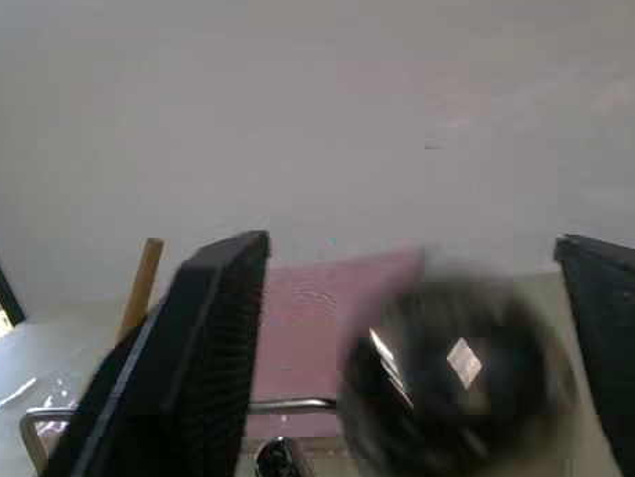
Is pixel column 237, row 300 farther from the camera than pixel column 443, row 137? True or false?
false

Is pixel column 82, row 114 farther from the camera than pixel column 293, row 476? True or false?
true

Is pixel column 188, row 331 farther from the camera than pixel column 28, row 300? True or false?
false

What's the depth to pixel column 11, row 150?
roughly 84.9 centimeters

Find the real distance, not the image one, between pixel column 237, row 300 and pixel column 293, row 476.
roughly 5.4 centimeters

How far would I have to move to get from pixel column 82, row 114 to pixel column 28, row 300 in a straight line?
roughly 37.4 centimeters

